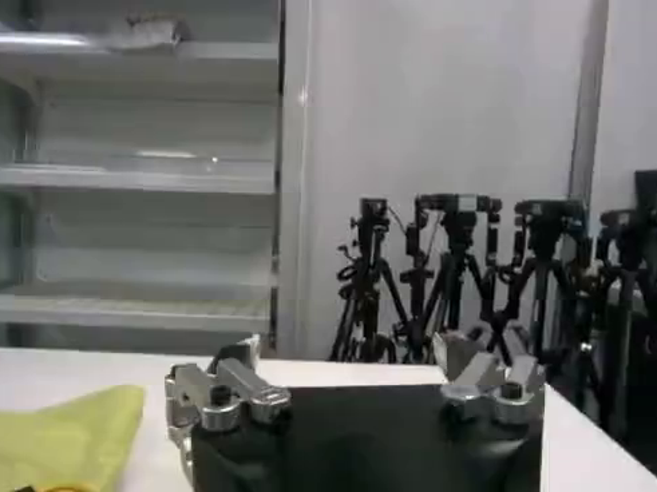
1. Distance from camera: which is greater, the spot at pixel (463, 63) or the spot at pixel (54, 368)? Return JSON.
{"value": "spot at pixel (463, 63)"}
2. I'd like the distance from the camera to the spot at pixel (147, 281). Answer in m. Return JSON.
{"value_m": 1.54}
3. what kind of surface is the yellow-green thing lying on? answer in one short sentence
it's lying on a plain white tabletop.
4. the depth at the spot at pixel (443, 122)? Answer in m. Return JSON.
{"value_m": 1.69}
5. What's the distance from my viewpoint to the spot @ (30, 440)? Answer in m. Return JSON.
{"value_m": 0.42}
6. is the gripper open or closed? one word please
open
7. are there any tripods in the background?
yes, several black ones
